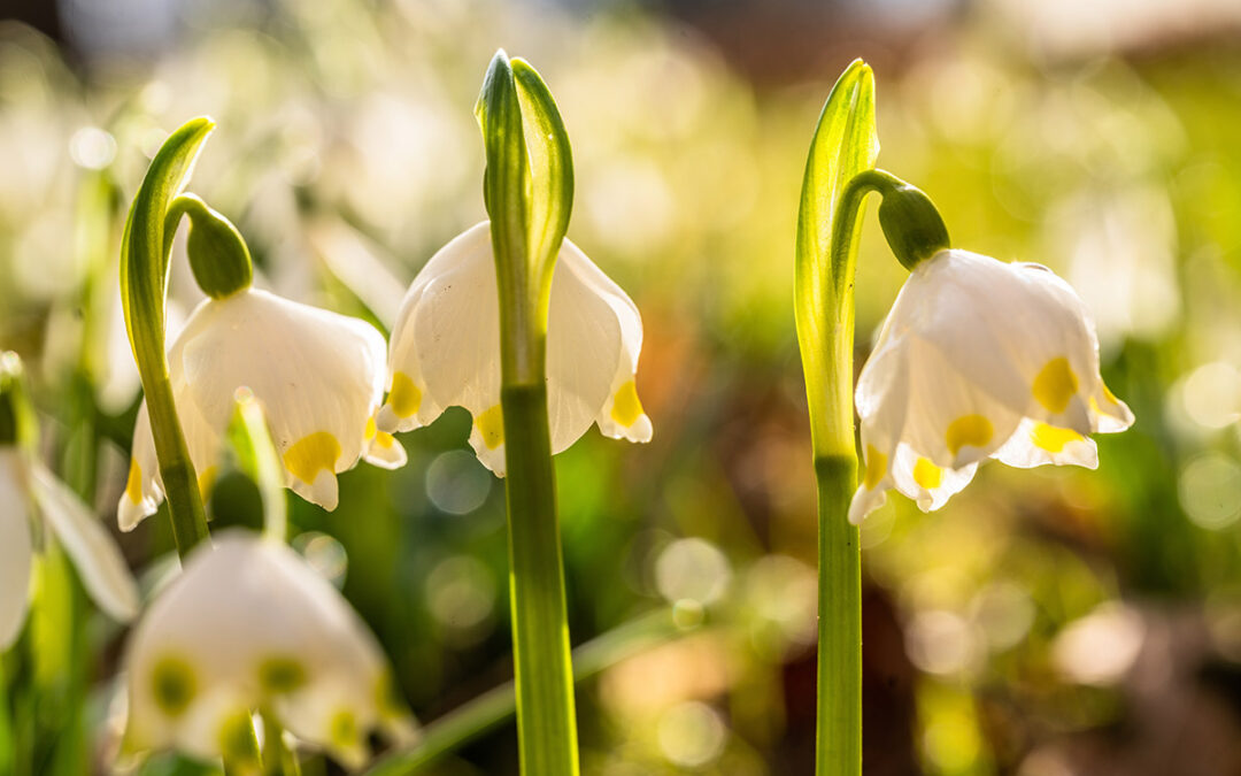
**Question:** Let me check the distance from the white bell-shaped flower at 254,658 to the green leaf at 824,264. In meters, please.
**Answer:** 0.063 m.

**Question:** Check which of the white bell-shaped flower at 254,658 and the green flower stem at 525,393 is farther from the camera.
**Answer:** The green flower stem.

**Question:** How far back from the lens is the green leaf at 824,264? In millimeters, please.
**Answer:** 170 mm.

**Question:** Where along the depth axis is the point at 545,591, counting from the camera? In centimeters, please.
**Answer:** 16.7 cm.

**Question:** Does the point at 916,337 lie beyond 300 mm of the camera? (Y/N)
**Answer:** N.

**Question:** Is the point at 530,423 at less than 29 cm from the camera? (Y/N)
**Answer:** Y.

